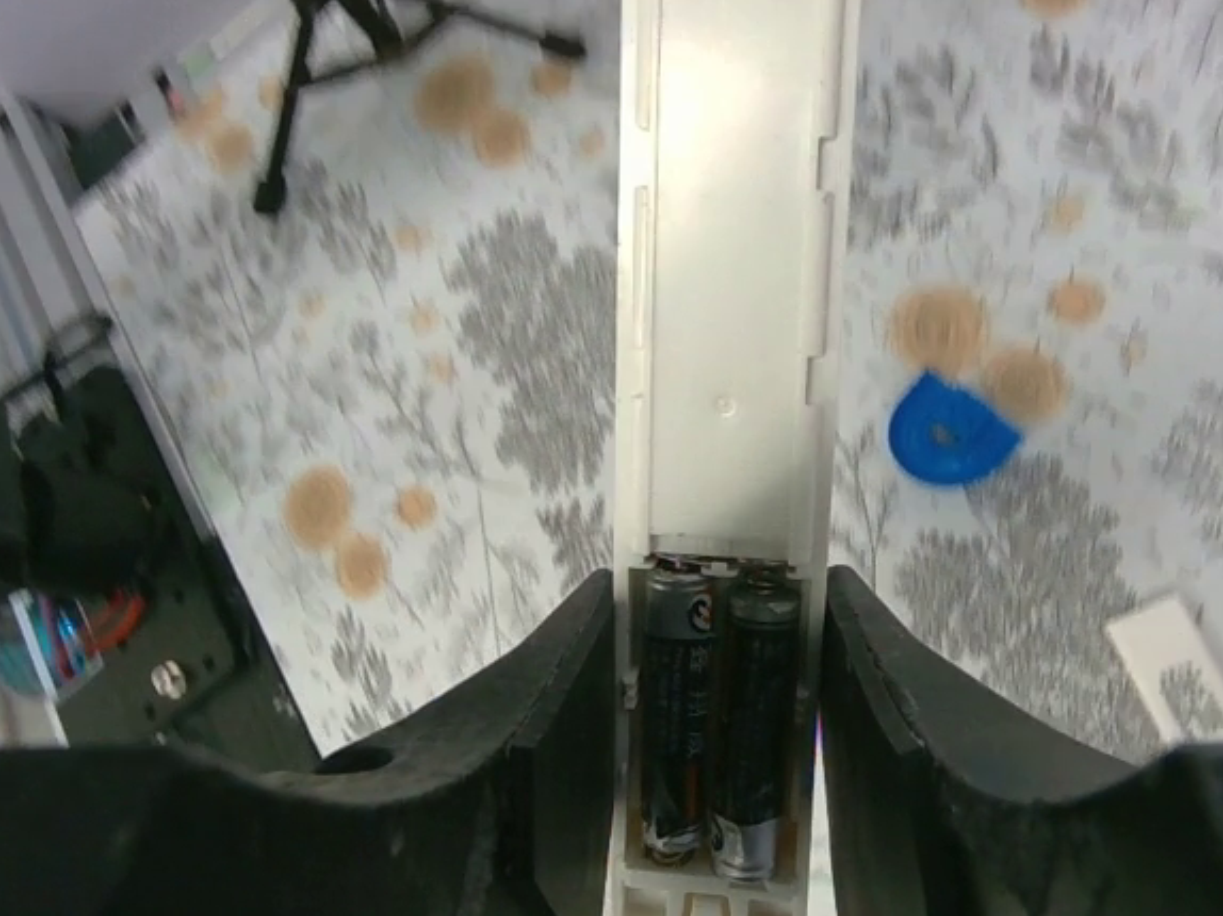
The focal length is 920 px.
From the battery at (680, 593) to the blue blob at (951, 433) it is 256 mm.
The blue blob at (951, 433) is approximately 46 mm in width.
